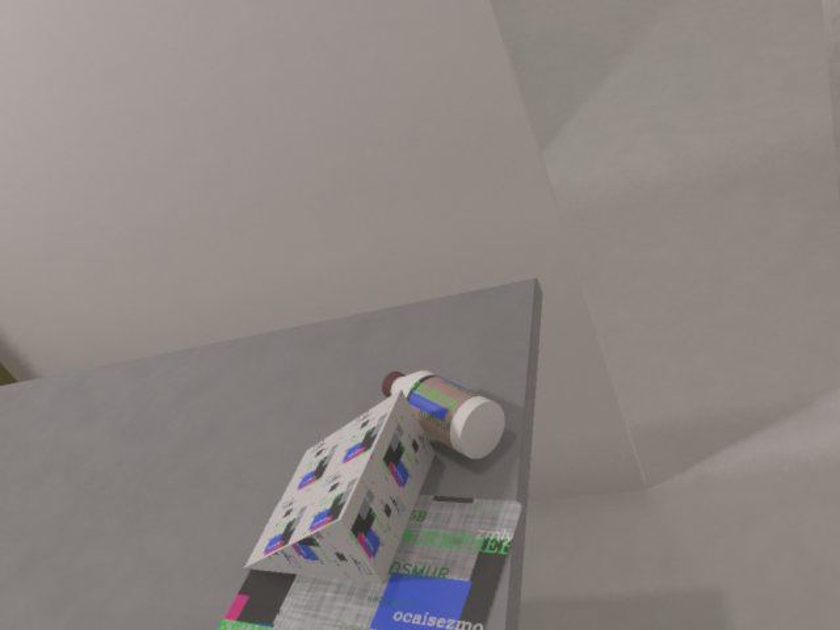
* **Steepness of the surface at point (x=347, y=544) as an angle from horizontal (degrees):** 90
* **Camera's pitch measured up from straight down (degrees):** 56
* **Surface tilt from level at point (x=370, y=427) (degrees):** 30
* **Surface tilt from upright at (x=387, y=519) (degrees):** 0
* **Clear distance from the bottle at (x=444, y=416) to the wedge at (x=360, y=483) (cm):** 0.4
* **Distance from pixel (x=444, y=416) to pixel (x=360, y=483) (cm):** 12.0
